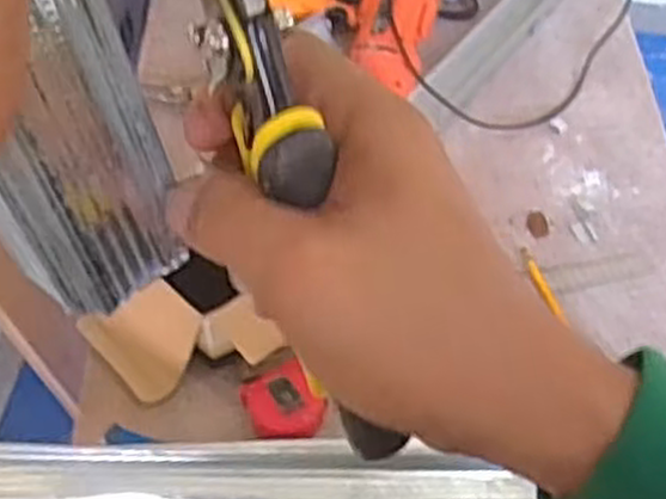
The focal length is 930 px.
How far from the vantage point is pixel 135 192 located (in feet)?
0.956

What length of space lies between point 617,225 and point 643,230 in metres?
0.027

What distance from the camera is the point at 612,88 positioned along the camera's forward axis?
1.046 meters

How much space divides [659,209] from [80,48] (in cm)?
80.0

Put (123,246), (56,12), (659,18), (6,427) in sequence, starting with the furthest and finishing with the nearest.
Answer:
(659,18)
(6,427)
(123,246)
(56,12)

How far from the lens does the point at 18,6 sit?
0.197 metres

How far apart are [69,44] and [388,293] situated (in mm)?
105

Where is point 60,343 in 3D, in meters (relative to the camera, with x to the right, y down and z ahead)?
(-0.293, 0.103, 1.037)

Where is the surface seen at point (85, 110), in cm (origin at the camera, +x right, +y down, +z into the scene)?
(-6.7, -3.8, 26.4)

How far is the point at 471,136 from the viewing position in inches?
40.12

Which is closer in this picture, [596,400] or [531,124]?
[596,400]

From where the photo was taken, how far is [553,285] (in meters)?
0.882

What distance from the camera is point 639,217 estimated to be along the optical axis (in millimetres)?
938

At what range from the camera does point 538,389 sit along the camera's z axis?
0.251 meters

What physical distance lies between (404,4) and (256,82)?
30.62 inches

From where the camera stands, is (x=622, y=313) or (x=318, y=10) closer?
(x=622, y=313)

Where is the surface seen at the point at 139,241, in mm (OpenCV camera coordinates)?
(-60, -2, 300)

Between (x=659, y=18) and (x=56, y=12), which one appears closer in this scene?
(x=56, y=12)

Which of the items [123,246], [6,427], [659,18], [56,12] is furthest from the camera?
[659,18]

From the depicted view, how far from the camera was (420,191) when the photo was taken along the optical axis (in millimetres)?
258

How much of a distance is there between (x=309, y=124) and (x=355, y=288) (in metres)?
0.050

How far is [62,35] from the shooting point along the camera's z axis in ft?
0.817

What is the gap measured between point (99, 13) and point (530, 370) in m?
0.150
